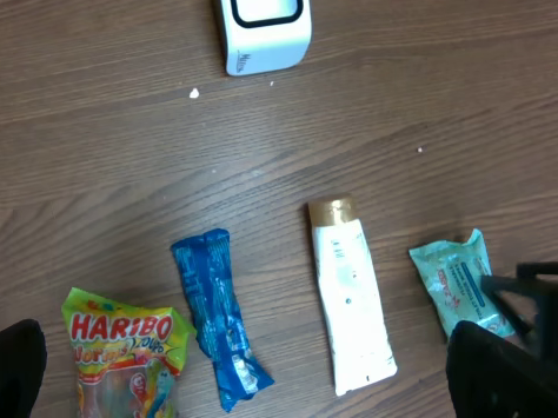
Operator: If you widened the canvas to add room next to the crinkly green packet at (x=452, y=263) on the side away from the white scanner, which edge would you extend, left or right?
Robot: right
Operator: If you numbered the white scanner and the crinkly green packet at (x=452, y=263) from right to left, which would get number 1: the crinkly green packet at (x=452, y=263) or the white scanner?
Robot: the crinkly green packet
